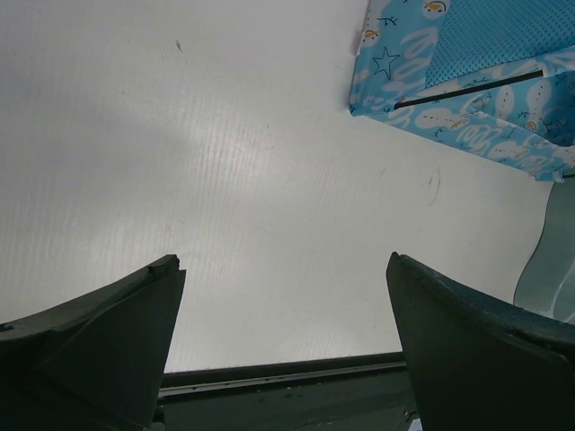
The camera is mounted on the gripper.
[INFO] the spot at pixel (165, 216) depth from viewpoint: 10.8 in.
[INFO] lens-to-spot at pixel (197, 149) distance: 10.6 in.
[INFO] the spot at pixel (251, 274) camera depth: 13.0 in.
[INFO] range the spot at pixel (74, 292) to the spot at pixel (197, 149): 5.5 in.
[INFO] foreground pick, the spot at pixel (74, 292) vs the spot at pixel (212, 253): The spot at pixel (74, 292).
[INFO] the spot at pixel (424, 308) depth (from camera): 4.3 in.
